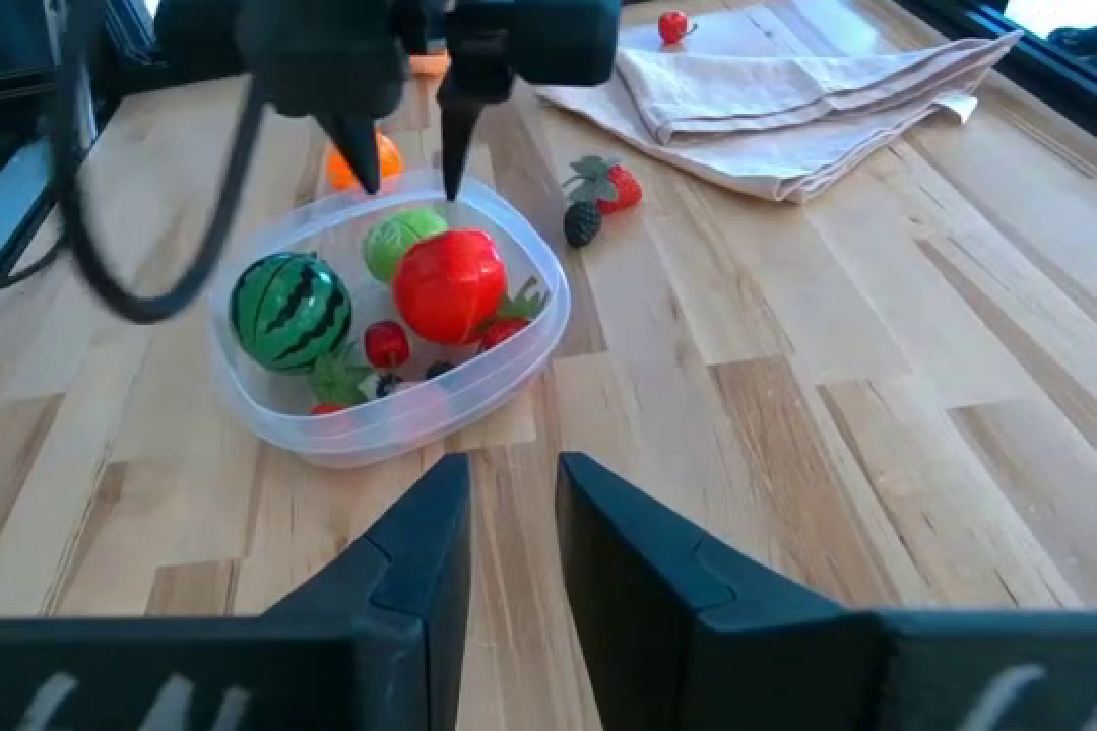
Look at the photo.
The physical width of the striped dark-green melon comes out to 5.5cm.
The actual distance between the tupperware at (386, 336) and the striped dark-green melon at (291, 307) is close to 4.8cm.
